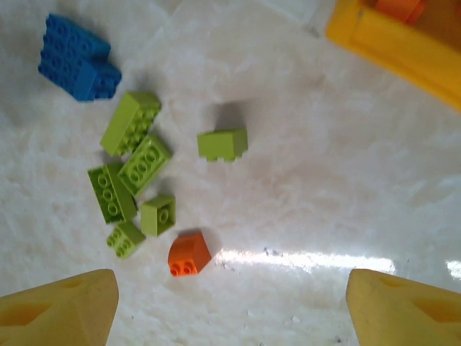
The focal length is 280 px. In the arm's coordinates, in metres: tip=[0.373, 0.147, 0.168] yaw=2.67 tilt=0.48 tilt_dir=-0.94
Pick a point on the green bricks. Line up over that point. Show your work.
Green bricks: at (133, 166)
Spot straight below the gripper: (312, 177)
Error right in the picture ≈ -0.181 m
Error up in the picture ≈ -0.004 m
Picture right, in the arm's axes = (cos(yaw), sin(yaw)) = (cos(2.67), sin(2.67)) = (-0.891, 0.454)
Picture up, in the arm's axes = (-sin(yaw), cos(yaw)) = (-0.454, -0.891)
Move = error right * picture right + error up * picture up = -0.181 * (-0.891, 0.454) + (-0.004) * (-0.454, -0.891) = (0.163, -0.079) m
Target = tip + move = (0.373, 0.147) + (0.163, -0.079) = (0.536, 0.068) m
Distance to move = sqrt(0.163^2 + (-0.079)^2) = 0.181 m
Lined up before moving (within 0.02 m)? 0.181 >= 0.02, so no
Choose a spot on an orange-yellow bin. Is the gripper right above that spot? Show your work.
Orange-yellow bin: at (396, 43)
Spot straight below the gripper: (312, 177)
Error right in the picture ≈ 0.047 m
Error up in the picture ≈ 0.090 m
Picture right, in the arm's axes = (cos(yaw), sin(yaw)) = (cos(2.67), sin(2.67)) = (-0.891, 0.454)
Picture up, in the arm's axes = (-sin(yaw), cos(yaw)) = (-0.454, -0.891)
Move = error right * picture right + error up * picture up = 0.047 * (-0.891, 0.454) + 0.090 * (-0.454, -0.891) = (-0.083, -0.059) m
Target = tip + move = (0.373, 0.147) + (-0.083, -0.059) = (0.290, 0.088) m
Distance to move = sqrt((-0.083)^2 + (-0.059)^2) = 0.102 m
Lined up (within 0.02 m)? 0.102 >= 0.02, so no
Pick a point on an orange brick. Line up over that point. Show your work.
Orange brick: at (189, 254)
Spot straight below the gripper: (312, 177)
Error right in the picture ≈ -0.107 m
Error up in the picture ≈ -0.081 m
Picture right, in the arm's axes = (cos(yaw), sin(yaw)) = (cos(2.67), sin(2.67)) = (-0.891, 0.454)
Picture up, in the arm's axes = (-sin(yaw), cos(yaw)) = (-0.454, -0.891)
Move = error right * picture right + error up * picture up = -0.107 * (-0.891, 0.454) + (-0.081) * (-0.454, -0.891) = (0.132, 0.024) m
Target = tip + move = (0.373, 0.147) + (0.132, 0.024) = (0.505, 0.171) m
Distance to move = sqrt(0.132^2 + 0.024^2) = 0.134 m
Lined up before moving (within 0.02 m)? 0.134 >= 0.02, so no
